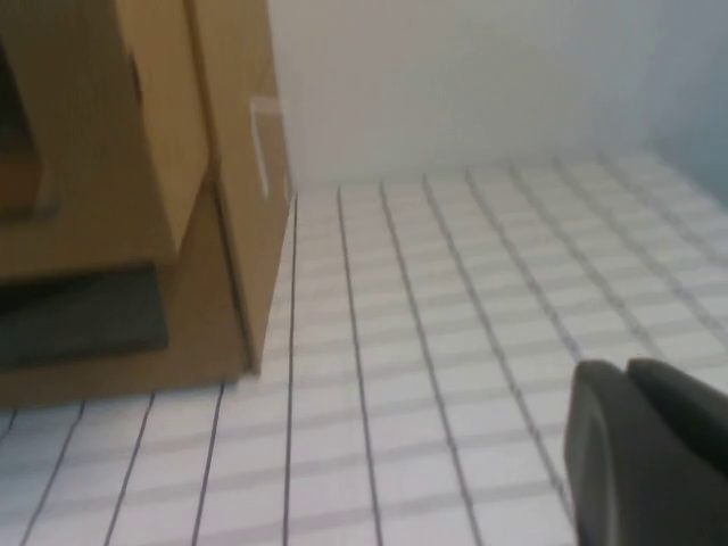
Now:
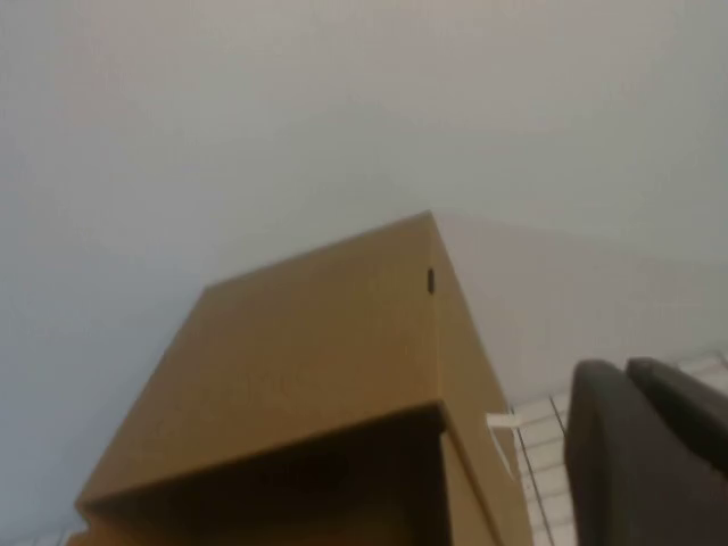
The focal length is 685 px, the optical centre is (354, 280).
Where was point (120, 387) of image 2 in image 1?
out of view
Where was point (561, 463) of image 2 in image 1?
[333, 234]
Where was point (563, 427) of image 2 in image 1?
[345, 213]
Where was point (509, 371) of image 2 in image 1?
[304, 148]
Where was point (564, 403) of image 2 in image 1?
[353, 199]
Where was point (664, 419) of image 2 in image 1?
on the gripper
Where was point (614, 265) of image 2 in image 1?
[431, 37]
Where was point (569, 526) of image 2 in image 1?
[322, 270]
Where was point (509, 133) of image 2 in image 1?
out of view
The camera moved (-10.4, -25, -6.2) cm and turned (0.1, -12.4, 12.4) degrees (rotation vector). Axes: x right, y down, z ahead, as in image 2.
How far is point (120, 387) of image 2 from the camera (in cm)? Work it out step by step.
Match in image 1: out of view, so can't triangulate
Depth by eye: about 82.9 cm
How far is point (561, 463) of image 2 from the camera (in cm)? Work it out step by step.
Match in image 1: (333, 234)
Lens distortion: small
Corrected for the turn = (333, 234) rotated by (-0.1, 12.4, -12.4) degrees = (472, 224)
Disparity in y = 224 - 463 = -239 px
Pixels from centre = 224 - 280 = -56 px
Depth = (focal length * move down - pixels from centre * move ahead) / disparity = (685 * (-25) - (-56) * (-6.2)) / (-239) = (-17125 - 347.2) / (-239) = -17472.2 / (-239) = 73.1 cm
